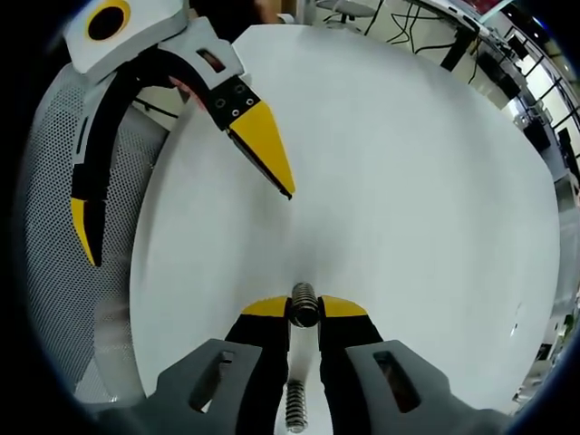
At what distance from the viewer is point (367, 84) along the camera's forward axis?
0.186m

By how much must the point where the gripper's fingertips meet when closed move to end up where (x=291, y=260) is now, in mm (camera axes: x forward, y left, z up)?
(17, 8, 27)

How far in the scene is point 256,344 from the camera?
59 millimetres

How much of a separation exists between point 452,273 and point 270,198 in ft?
0.630

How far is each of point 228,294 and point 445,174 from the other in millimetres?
244

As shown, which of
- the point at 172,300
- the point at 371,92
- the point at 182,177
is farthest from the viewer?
the point at 371,92

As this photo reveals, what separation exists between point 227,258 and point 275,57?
257 millimetres

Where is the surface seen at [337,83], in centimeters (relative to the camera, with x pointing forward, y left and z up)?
(18.4, -4.7, 15.3)

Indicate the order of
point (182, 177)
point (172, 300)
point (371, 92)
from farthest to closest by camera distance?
point (371, 92) > point (182, 177) > point (172, 300)

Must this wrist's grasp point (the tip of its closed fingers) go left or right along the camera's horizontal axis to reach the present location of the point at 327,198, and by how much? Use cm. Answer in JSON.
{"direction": "right", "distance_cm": 2.1}

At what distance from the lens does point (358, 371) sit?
42 mm

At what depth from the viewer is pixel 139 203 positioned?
16.2 centimetres

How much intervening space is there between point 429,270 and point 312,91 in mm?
217

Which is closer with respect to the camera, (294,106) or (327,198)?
(327,198)

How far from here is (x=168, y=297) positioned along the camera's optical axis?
0.132 meters

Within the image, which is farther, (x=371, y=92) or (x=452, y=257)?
(x=371, y=92)

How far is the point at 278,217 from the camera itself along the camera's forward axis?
150 millimetres

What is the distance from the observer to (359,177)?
0.158m

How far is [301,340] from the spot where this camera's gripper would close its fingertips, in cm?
3.8

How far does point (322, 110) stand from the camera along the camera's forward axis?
0.174 metres

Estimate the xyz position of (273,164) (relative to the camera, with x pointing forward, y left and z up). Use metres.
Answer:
(0.090, 0.012, 0.024)

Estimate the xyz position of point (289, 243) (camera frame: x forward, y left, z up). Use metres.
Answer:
(0.145, 0.006, -0.022)

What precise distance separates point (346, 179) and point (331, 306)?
105 mm

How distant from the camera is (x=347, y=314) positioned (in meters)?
0.080

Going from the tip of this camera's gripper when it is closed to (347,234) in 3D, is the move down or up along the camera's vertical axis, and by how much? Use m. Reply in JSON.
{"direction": "up", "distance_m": 0.046}

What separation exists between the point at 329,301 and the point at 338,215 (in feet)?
0.235
